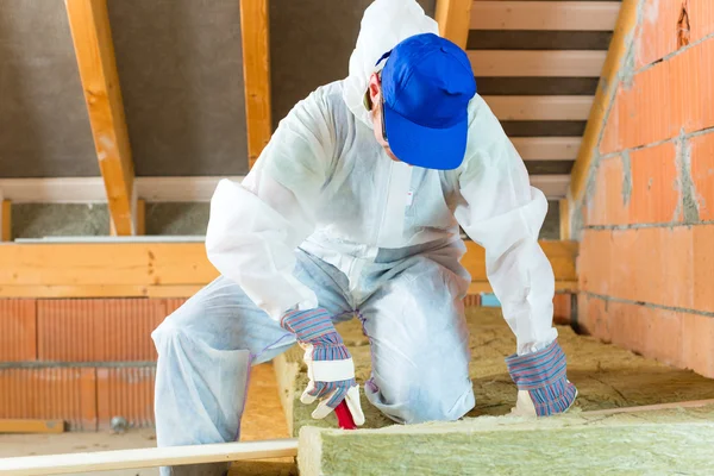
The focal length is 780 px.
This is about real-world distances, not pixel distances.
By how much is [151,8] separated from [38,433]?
6.45ft

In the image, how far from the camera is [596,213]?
3430 mm

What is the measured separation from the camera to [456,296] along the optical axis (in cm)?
216

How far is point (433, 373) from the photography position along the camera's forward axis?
204cm

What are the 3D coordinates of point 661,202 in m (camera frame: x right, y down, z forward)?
(1.10, -0.13, 2.83)

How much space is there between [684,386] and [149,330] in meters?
2.32

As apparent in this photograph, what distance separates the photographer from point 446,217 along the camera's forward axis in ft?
6.86

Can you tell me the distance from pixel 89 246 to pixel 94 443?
2.82 feet

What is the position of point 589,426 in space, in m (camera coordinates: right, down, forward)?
(0.43, 0.35, 1.46)

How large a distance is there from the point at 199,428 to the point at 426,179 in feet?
2.69

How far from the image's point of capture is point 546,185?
3.73 meters

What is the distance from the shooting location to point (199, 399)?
1.82 metres

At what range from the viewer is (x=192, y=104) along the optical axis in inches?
133

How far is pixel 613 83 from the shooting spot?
321cm

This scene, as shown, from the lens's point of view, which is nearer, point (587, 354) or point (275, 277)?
point (275, 277)

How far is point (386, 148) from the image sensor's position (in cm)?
176

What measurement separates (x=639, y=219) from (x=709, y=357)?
664 mm

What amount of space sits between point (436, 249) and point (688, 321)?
1.02 m

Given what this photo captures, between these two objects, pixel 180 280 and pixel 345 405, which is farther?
pixel 180 280

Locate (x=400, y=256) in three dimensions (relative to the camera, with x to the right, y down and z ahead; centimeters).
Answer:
(12, 5, 215)

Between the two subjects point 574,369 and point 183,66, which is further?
point 183,66

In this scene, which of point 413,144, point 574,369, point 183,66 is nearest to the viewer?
point 413,144

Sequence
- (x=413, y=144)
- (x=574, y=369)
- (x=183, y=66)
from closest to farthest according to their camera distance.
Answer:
(x=413, y=144), (x=574, y=369), (x=183, y=66)
